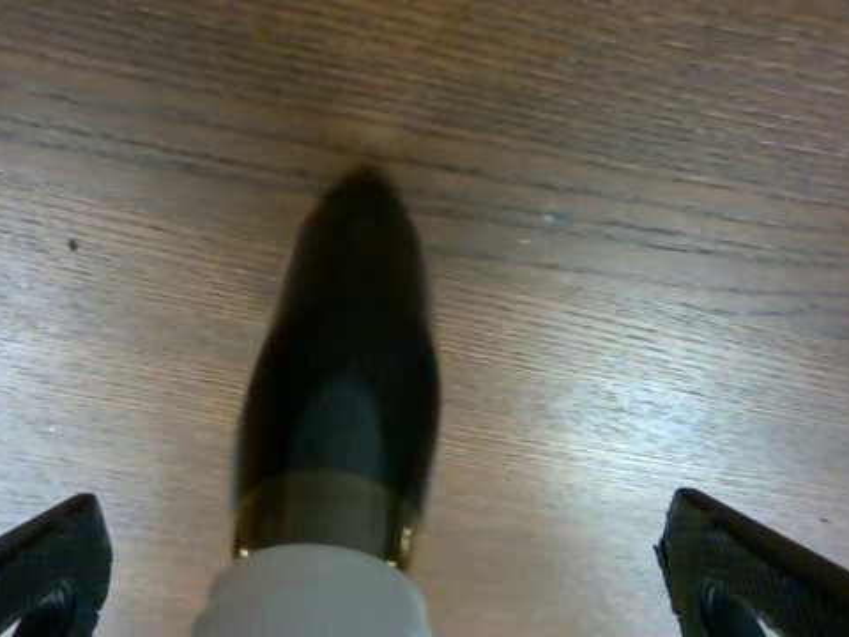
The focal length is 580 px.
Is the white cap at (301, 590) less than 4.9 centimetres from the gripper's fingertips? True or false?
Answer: True.
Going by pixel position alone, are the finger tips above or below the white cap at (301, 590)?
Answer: Above.
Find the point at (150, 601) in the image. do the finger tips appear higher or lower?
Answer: Higher.
